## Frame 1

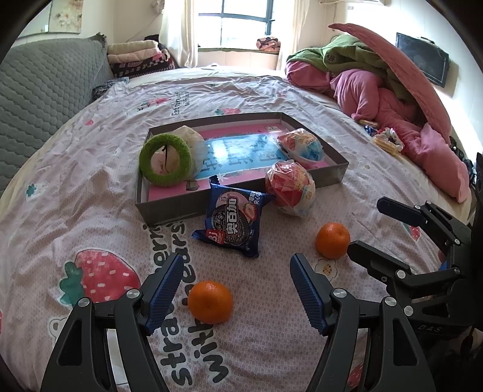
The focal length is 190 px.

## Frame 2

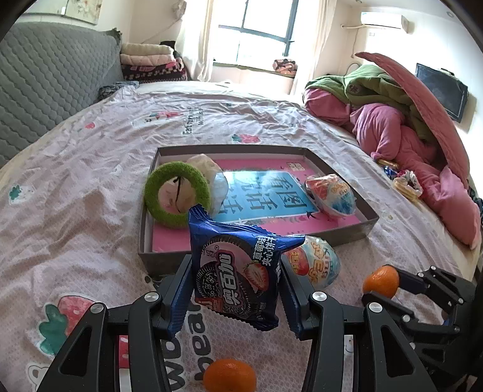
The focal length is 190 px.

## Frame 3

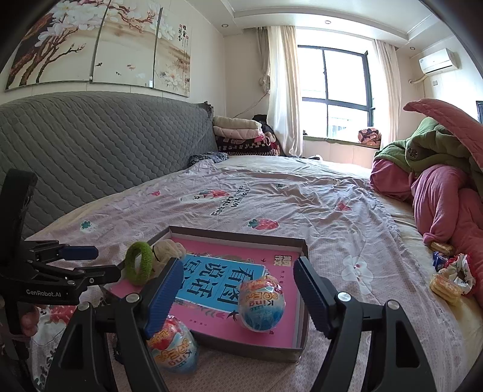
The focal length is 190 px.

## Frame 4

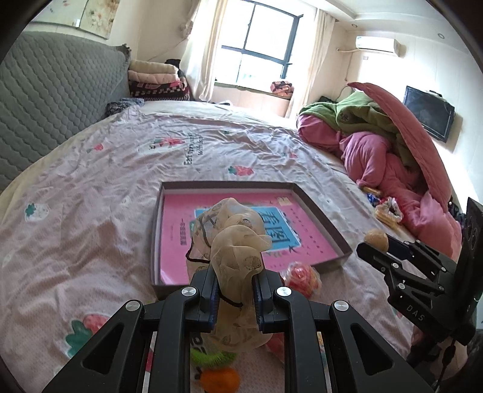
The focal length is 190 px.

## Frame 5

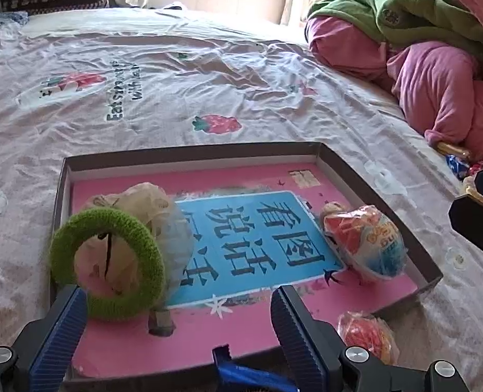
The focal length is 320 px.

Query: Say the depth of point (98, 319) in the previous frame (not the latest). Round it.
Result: 5 inches
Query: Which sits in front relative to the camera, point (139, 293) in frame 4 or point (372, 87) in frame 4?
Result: Point (139, 293) in frame 4
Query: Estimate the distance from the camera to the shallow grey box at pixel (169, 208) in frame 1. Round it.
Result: 8 inches
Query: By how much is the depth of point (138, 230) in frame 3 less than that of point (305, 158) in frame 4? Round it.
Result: 10 inches
